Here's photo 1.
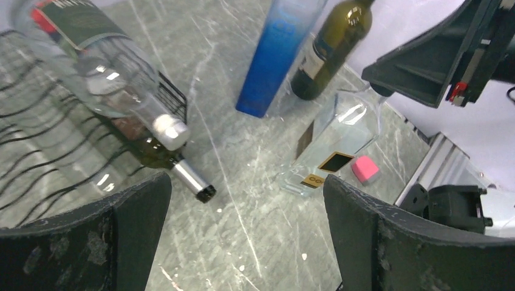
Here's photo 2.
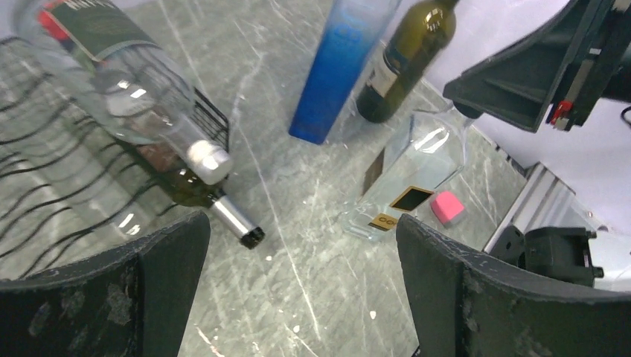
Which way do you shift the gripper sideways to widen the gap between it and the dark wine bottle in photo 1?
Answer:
right
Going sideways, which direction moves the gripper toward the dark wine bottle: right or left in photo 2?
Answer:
left
